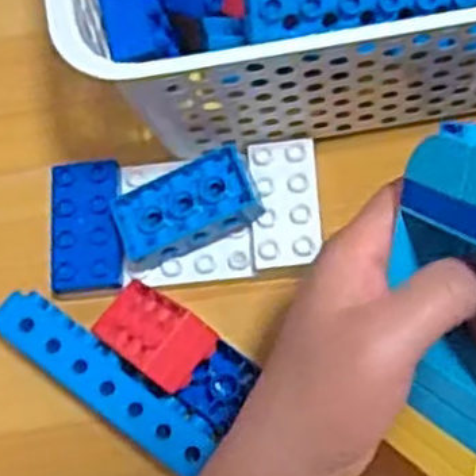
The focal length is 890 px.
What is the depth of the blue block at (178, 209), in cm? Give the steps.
Edge pixels: (118, 238), (253, 180)
Physical size ~ 6.8 cm
Size in the image = sqrt((253 - 118)**2 + (238 - 180)**2) = 147 px
Distance = focal length * physical size / size in the image = 890 * 6.8 / 147 = 41.2 cm
